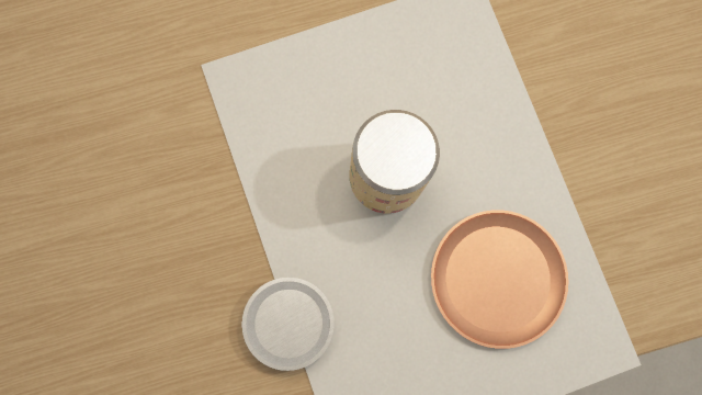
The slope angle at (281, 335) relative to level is 0 deg.
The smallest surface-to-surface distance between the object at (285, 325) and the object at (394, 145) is 91 millimeters.
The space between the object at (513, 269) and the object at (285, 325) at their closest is 97 millimeters.
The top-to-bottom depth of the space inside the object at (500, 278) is 8 millimeters.
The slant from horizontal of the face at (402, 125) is 0 deg.
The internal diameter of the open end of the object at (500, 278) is 126 millimeters.
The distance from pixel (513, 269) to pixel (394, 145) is 190 millimeters.
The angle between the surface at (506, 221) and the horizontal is 28 deg.
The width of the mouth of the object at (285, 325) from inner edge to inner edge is 78 millimeters.
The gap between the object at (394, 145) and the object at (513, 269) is 43 millimeters.
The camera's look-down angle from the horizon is 80 deg.
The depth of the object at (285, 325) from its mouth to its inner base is 11 millimeters.
